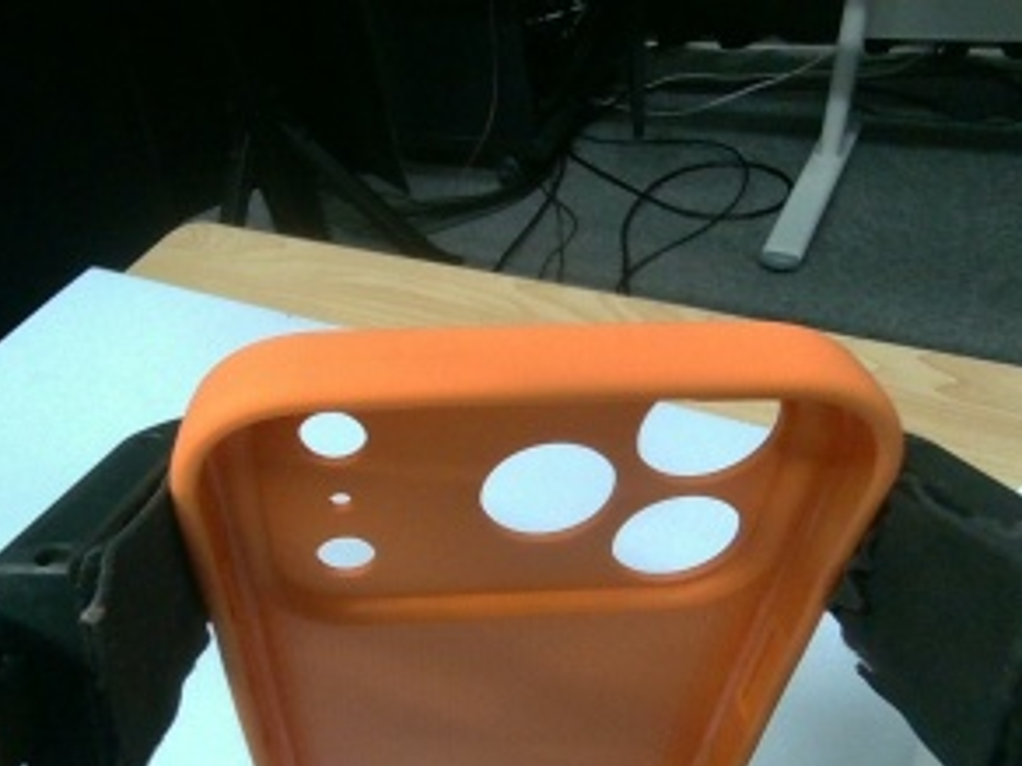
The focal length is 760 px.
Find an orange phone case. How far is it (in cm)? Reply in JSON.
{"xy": [498, 687], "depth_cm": 10.3}
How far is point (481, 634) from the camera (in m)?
0.096
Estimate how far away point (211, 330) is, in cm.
49.4
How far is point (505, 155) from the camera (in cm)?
168.6
